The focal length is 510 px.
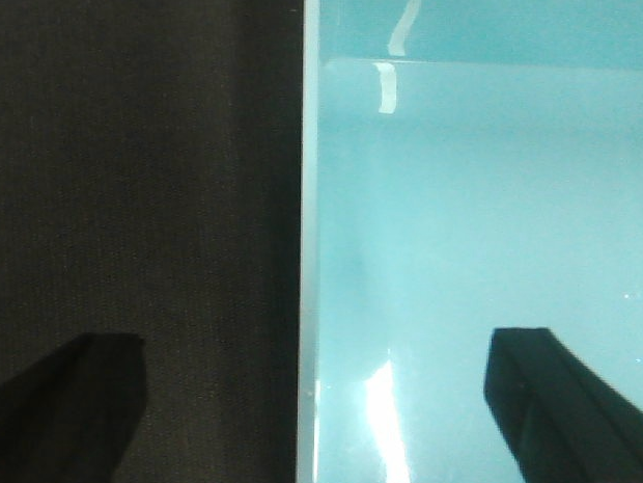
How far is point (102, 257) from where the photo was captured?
0.744 ft

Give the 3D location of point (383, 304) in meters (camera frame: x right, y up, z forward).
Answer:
(0.027, -0.028, 0.230)

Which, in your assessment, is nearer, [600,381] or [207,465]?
[600,381]

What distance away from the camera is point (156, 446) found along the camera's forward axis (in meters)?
0.223

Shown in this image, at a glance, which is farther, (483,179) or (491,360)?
(483,179)

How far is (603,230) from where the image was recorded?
0.240 m

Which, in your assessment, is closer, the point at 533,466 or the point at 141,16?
the point at 533,466

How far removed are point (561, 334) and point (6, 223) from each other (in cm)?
25.0

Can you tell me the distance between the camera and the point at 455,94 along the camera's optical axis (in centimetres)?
24.3

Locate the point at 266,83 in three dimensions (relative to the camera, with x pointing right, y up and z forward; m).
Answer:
(-0.026, 0.075, 0.240)

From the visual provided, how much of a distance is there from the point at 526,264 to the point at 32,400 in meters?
0.209

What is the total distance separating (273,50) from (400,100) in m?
0.066

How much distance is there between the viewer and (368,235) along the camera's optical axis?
0.764ft

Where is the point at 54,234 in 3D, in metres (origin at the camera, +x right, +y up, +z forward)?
(-0.118, 0.003, 0.226)

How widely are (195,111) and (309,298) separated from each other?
13.5 cm

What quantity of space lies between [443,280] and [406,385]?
0.049 meters

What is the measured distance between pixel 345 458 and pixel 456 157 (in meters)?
0.142

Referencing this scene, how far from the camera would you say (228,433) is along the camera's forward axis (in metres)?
0.224

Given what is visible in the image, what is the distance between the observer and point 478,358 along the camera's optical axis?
0.754 feet

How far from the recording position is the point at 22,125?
9.02 inches

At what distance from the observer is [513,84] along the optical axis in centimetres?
24.5
